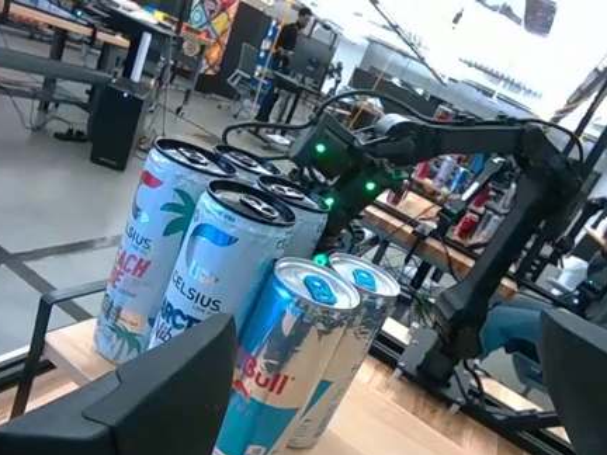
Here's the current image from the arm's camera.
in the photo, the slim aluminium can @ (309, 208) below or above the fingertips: Above.
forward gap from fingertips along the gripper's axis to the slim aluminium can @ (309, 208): 0.19 m.
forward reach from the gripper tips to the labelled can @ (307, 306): 0.12 m.
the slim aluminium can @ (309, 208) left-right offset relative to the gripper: Left: 0.03 m.
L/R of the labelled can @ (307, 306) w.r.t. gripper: Left.
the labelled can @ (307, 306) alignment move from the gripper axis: Left: 0.03 m, then down: 0.05 m.
